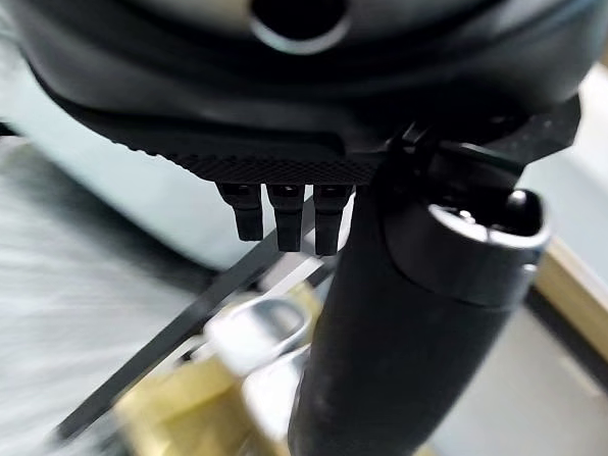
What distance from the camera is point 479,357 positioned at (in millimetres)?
63

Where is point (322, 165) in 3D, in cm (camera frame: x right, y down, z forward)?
(0.4, -1.4, 7.0)

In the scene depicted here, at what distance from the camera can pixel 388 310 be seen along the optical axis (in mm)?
65

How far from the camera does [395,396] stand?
0.070 metres

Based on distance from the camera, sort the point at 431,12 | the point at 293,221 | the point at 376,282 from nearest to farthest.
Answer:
the point at 431,12, the point at 376,282, the point at 293,221

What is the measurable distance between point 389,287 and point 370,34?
0.045 meters

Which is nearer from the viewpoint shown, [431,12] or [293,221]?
[431,12]

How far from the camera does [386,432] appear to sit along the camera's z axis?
2.91 inches

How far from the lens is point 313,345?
88 millimetres

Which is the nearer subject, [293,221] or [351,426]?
[351,426]

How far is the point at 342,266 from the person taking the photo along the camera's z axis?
0.246ft

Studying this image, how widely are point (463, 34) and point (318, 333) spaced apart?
72mm

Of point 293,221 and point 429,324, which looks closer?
point 429,324

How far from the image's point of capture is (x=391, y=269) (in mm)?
63

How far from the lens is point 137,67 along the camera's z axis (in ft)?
0.171

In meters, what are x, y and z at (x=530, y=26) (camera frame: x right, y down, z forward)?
(0.033, -0.029, 0.044)

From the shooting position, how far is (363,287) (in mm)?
69

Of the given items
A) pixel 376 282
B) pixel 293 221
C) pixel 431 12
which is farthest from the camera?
pixel 293 221

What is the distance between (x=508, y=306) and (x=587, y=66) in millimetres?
43

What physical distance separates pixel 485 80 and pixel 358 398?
0.072 meters

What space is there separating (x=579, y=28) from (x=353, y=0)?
3.4 centimetres

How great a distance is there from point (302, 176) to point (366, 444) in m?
0.070

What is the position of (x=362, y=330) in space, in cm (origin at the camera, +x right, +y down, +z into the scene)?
(1.4, 2.4, 7.1)
